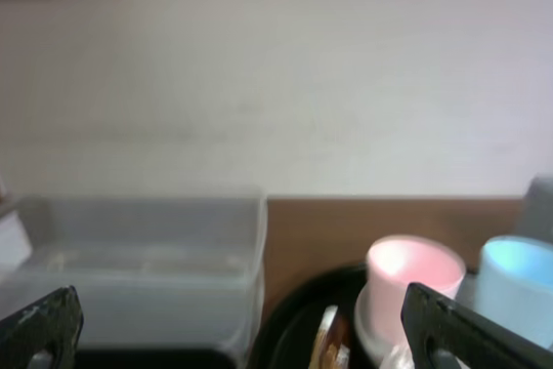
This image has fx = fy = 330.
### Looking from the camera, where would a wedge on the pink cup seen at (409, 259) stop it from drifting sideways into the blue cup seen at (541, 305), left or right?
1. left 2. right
2. right

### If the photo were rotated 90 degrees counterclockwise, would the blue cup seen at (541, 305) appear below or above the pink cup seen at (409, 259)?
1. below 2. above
2. above

